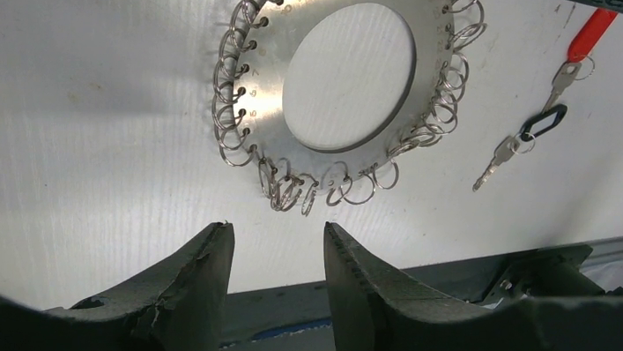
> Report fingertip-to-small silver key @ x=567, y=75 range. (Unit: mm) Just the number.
245
